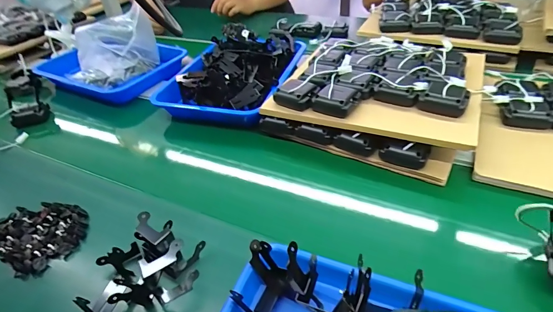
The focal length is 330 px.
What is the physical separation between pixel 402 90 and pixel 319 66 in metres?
0.183

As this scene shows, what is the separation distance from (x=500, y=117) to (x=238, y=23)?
2.787 feet

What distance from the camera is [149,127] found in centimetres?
92.9

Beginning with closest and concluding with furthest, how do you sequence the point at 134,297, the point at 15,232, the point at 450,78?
the point at 134,297
the point at 15,232
the point at 450,78

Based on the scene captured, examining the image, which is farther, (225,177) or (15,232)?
(225,177)

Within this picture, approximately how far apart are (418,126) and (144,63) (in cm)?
71.5

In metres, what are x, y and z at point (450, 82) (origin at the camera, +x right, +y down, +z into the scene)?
(0.288, -0.121, 0.551)

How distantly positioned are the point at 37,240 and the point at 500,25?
0.960 m

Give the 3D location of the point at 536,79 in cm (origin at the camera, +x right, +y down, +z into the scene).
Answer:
(51.4, -15.0, 65.6)

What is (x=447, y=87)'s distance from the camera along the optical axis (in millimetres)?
533

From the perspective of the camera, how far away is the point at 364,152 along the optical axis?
0.550 m

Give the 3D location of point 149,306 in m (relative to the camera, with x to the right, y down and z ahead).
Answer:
(-0.161, 0.189, 0.419)

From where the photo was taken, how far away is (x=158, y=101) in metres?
0.707

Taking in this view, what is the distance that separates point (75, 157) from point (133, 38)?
0.309 meters

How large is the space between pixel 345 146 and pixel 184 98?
404 mm

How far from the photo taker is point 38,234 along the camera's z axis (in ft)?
1.601

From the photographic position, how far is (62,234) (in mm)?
482

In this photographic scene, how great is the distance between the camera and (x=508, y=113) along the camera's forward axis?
0.574 meters

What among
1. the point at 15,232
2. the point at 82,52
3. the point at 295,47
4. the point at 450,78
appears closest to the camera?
the point at 15,232

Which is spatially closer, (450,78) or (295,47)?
(450,78)

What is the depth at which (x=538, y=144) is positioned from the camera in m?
0.567

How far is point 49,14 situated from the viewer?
1052 millimetres
